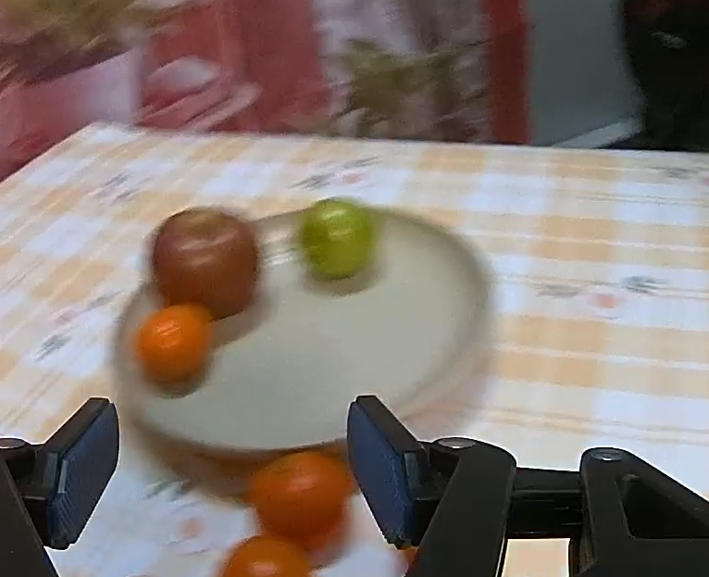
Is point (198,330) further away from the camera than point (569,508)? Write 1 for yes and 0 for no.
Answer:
1
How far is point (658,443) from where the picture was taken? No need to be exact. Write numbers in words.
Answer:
eleven inches
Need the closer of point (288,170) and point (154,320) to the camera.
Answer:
point (154,320)
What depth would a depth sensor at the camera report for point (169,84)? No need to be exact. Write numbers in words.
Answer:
thirty-one inches
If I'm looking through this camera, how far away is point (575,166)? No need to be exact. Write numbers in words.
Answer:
nineteen inches
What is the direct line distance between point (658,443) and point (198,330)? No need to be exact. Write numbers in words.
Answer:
nine inches
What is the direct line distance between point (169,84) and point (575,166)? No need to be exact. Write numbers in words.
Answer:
twenty inches
